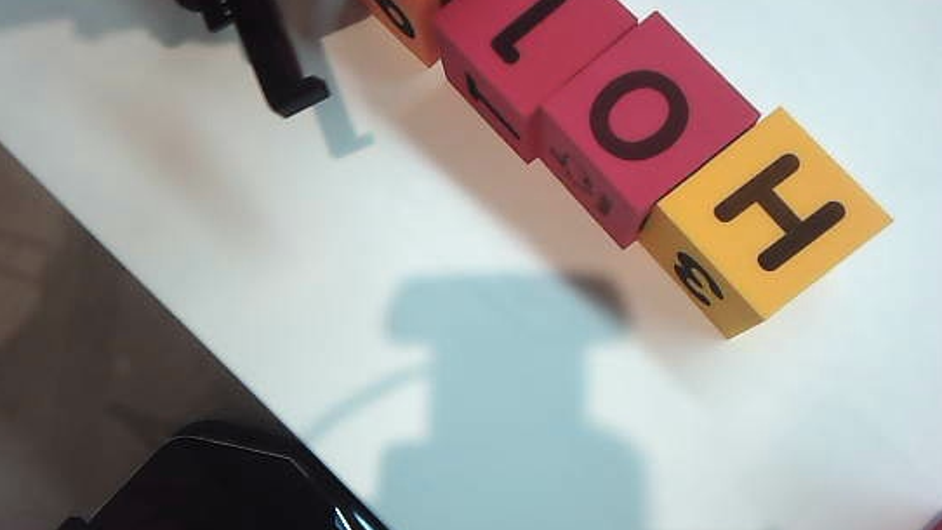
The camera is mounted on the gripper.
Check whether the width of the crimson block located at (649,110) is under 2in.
no
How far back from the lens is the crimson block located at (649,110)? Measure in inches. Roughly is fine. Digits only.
10
